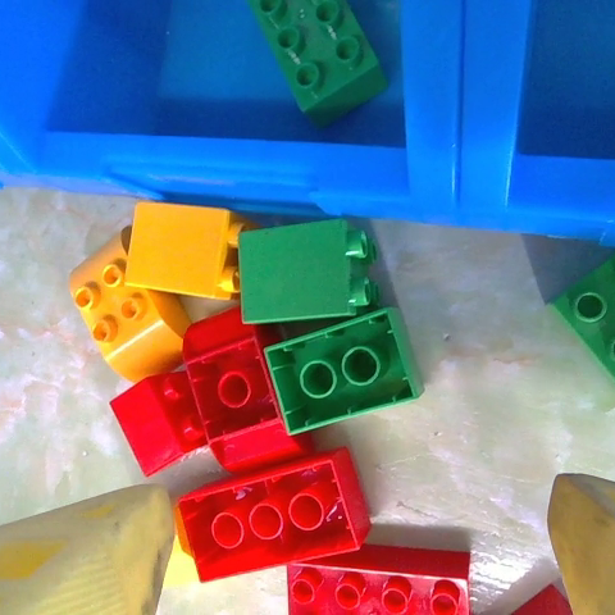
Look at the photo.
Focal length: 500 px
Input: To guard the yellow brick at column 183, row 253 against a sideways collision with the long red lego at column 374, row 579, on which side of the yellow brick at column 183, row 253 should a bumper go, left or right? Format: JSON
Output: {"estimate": "right"}
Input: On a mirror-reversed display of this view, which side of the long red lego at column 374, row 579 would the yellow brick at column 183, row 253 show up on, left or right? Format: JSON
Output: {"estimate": "right"}
